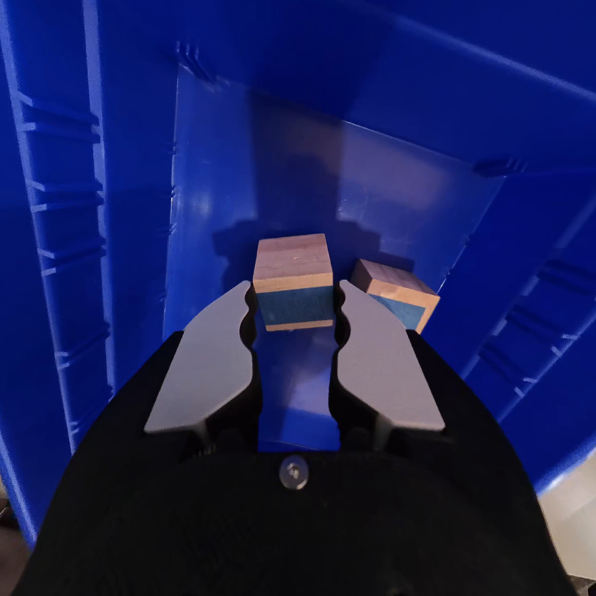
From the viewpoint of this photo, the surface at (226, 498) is 5 centimeters away.
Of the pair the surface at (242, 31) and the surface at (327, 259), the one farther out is the surface at (327, 259).
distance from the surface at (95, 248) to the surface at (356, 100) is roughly 13 centimeters
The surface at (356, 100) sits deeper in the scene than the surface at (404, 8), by 5 centimeters.
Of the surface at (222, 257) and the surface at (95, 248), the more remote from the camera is the surface at (222, 257).
